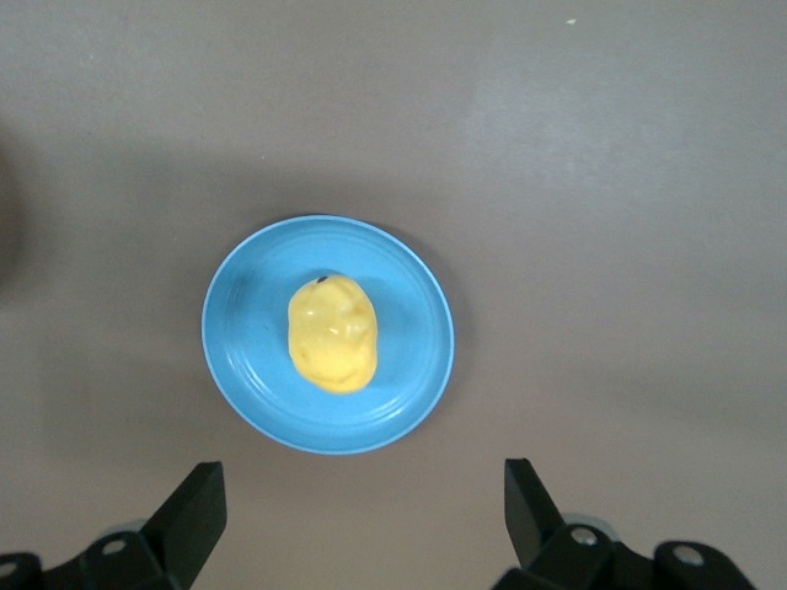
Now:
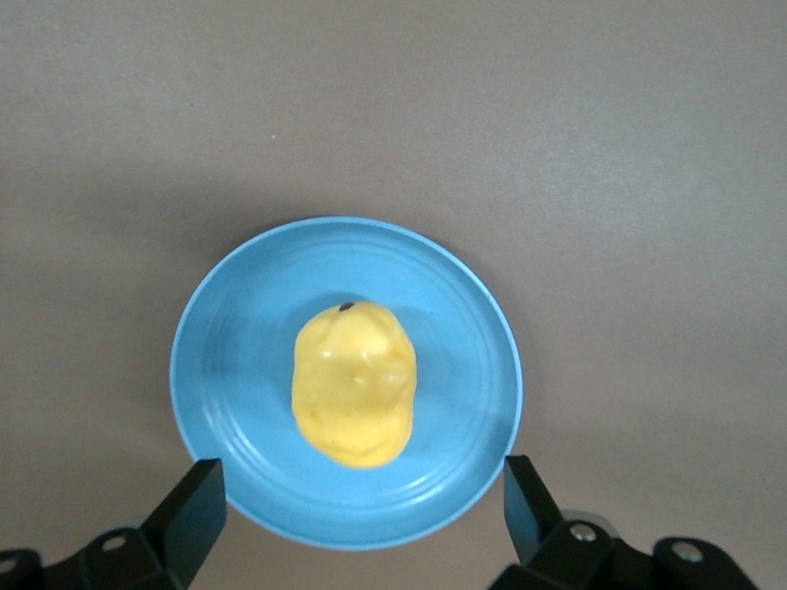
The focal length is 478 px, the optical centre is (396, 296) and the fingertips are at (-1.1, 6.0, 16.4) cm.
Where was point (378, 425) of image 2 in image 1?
[348, 361]
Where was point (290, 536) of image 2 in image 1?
[296, 445]
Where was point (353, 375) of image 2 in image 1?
[328, 327]
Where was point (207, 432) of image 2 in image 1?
[230, 373]
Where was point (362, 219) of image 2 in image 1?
[330, 216]
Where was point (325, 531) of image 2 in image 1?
[320, 441]
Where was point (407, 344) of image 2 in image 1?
[367, 303]
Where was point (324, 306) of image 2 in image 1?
[308, 279]
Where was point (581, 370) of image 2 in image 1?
[501, 319]
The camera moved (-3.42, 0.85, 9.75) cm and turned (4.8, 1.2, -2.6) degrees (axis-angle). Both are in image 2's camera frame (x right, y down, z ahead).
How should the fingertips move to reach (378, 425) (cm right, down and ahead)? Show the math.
Match in image 1: (348, 361)
Lens distortion: small
Without the rotation = (348, 361) rotated by (-4.8, -1.2, 2.6) degrees = (333, 400)
Shift in x = 333 - 378 = -45 px
Pixels from centre = 333 - 396 = -63 px
Depth = (focal length · move right - pixels from centre · move ahead) / shift = (478 · (-3.42) - (-63) · 9.75) / (-45) = (-1634.76 - (-614.25)) / (-45) = -1020.51 / (-45) = 22.7 cm
Right of the camera = (x - centre x) · depth / focal length = (378 - 396) · 22.7 / 478 = -0.9 cm
Down from the camera = (y - centre y) · depth / focal length = (425 - 296) · 22.7 / 478 = 6.1 cm
Offset = (right, down, depth) - fingertips = (-0.9, 6.1, 22.7) - (-1.1, 6.0, 16.4) = (0.2, 0.1, 6.3) cm
Between the fingers? no
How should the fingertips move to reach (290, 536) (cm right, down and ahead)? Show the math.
Match in image 1: (296, 445)
Lens distortion: small
Without the rotation = (296, 445) rotated by (-4.8, -1.2, 2.6) degrees = (274, 486)
Shift in y = 486 - 536 = -50 px
Pixels from centre = 486 - 296 = 190 px
Depth = (focal length · move down - pixels from centre · move ahead) / shift = (478 · 0.85 - 190 · 9.75) / (-50) = (406.3 - 1852.5) / (-50) = -1446.2 / (-50) = 28.9 cm
Right of the camera = (x - centre x) · depth / focal length = (290 - 396) · 28.9 / 478 = -6.4 cm
Down from the camera = (y - centre y) · depth / focal length = (536 - 296) · 28.9 / 478 = 14.5 cm
Offset = (right, down, depth) - fingertips = (-6.4, 14.5, 28.9) - (-1.1, 6.0, 16.4) = (-5.3, 8.5, 12.5) cm
Between the fingers? no
